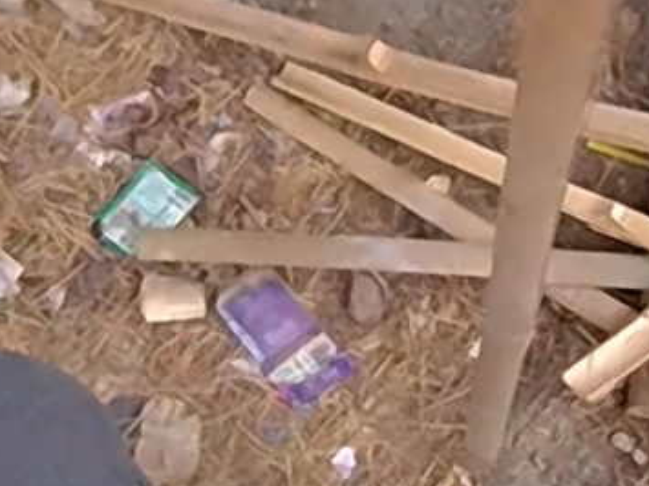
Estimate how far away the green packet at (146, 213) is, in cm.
99.9
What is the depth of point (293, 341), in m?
0.949
